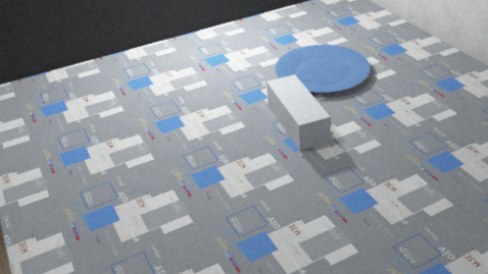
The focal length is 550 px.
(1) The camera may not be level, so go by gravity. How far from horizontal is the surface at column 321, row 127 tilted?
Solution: ~90 degrees
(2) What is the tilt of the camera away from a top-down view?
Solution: ~53 degrees
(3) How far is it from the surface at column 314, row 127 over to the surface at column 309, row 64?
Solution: ~31 centimeters
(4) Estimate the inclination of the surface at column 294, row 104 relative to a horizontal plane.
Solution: ~0 degrees
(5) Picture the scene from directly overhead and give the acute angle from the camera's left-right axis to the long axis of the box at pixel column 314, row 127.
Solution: ~71 degrees
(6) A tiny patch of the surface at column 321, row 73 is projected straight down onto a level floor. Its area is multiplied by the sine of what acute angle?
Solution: ~90 degrees
